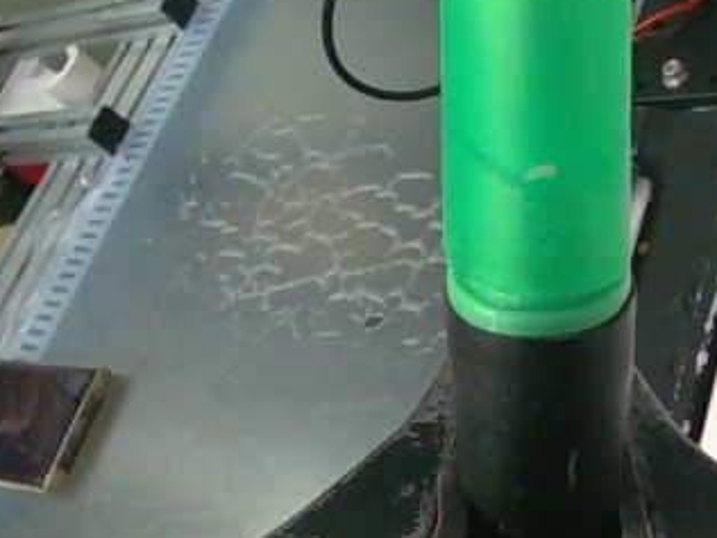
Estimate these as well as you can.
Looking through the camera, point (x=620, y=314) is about 8.1 cm away.
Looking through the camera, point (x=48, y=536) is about 59.3 cm away.
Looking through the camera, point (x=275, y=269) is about 59.1 cm away.
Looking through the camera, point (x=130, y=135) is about 77.5 cm away.
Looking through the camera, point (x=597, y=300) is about 7.9 cm away.
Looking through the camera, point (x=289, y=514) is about 49.1 cm away.
